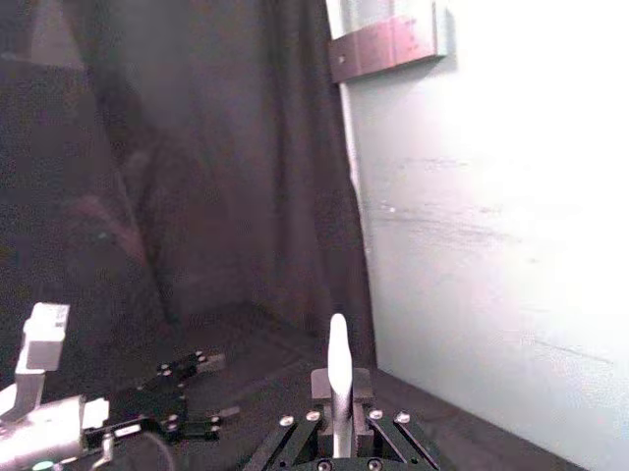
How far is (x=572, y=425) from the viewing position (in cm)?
70.3

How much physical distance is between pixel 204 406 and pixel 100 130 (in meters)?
0.536

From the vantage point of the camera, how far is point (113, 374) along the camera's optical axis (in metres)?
0.708

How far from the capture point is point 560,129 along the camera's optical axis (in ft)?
1.946

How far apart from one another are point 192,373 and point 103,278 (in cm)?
42.3

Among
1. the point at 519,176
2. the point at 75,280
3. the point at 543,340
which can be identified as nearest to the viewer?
the point at 519,176

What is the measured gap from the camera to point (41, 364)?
12.27 inches

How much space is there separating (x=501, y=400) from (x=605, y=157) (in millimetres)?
518

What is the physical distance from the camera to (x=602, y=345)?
2.062 ft

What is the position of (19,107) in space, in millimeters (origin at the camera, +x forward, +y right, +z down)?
(658, -506, -221)

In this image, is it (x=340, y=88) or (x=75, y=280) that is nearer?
(x=75, y=280)

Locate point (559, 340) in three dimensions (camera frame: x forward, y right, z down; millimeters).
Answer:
(679, 435, 185)

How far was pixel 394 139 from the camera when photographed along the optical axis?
0.831 metres

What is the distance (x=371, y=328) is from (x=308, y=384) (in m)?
0.434

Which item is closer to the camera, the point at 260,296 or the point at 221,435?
the point at 221,435

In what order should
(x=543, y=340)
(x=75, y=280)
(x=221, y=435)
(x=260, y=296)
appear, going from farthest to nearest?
(x=260, y=296) > (x=75, y=280) > (x=543, y=340) > (x=221, y=435)

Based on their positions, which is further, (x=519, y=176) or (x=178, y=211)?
(x=178, y=211)

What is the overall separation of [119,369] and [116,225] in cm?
27.9

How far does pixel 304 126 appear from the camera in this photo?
88.0 cm

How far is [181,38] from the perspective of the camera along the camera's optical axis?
76.4 cm

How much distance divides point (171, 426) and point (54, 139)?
0.573 m

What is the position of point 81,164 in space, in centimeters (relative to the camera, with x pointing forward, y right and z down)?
(71.8, -43.6, -13.4)

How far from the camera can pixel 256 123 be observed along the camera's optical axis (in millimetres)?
858
